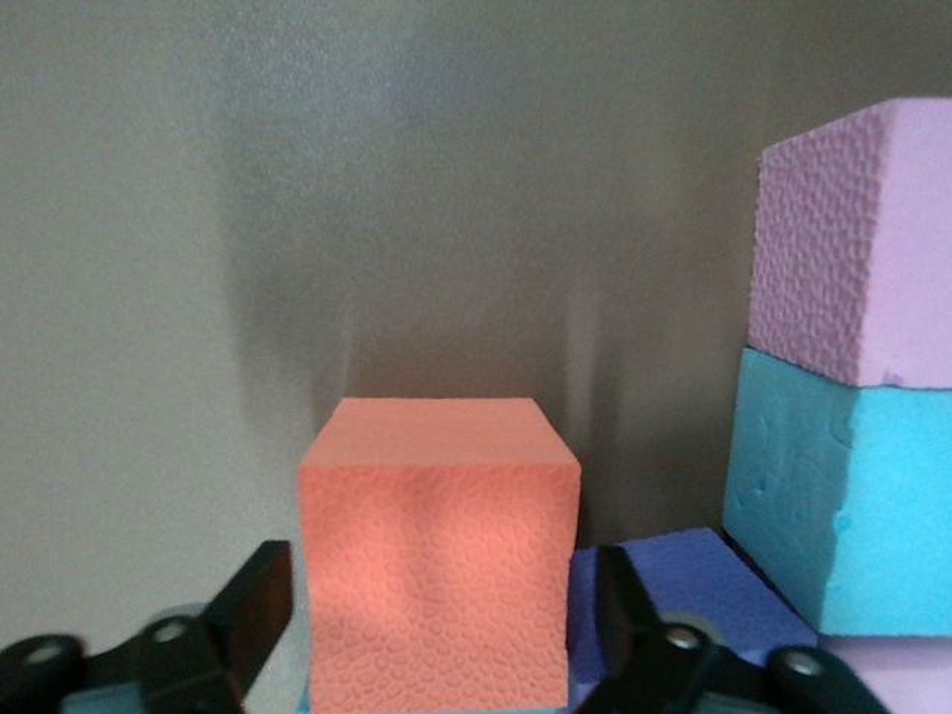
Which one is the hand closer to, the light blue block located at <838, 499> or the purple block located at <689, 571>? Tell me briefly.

It's the purple block that's closer.

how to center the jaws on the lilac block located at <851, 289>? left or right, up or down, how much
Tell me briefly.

About 93 millimetres to the right and 82 millimetres up.

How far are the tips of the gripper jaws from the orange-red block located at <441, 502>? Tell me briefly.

I'd put it at 54 millimetres.

